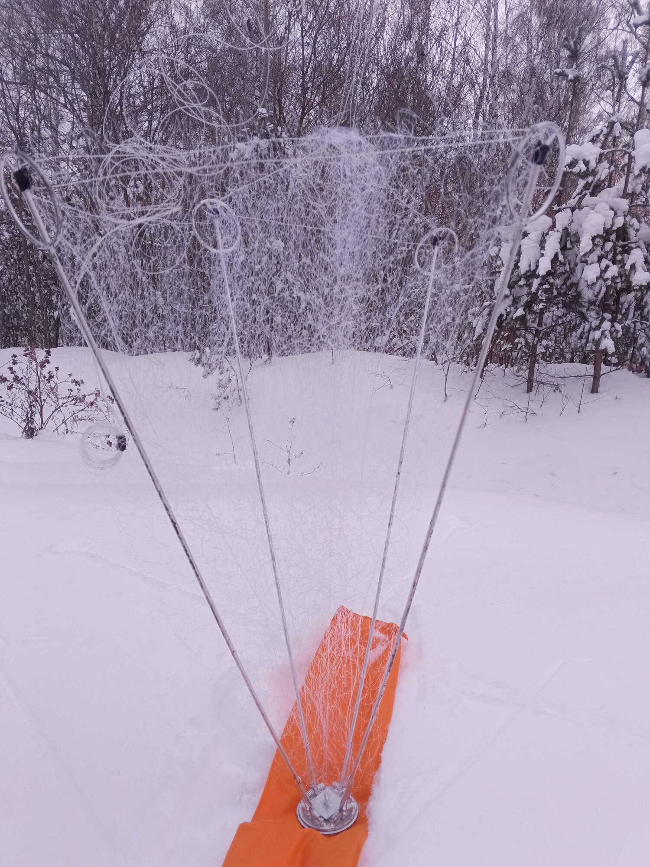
- Estimate the clear plastic base plate's real width, not how big it looks in the image.
- 9.3 cm
- distance from camera to the clear plastic base plate?
- 111.1 cm
